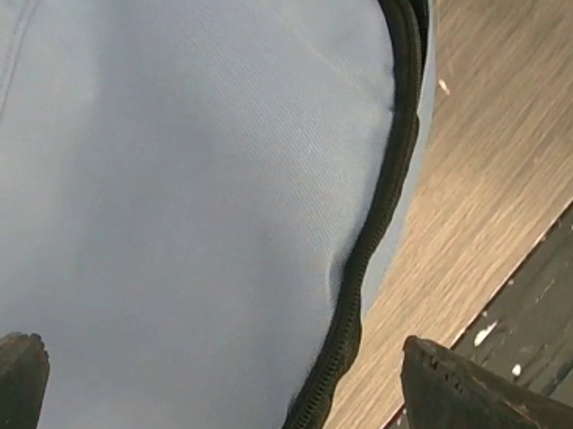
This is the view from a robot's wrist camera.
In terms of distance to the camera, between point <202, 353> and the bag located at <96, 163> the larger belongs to the bag located at <96, 163>.
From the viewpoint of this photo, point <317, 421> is 18.7 cm away.
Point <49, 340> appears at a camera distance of 23.6 cm.
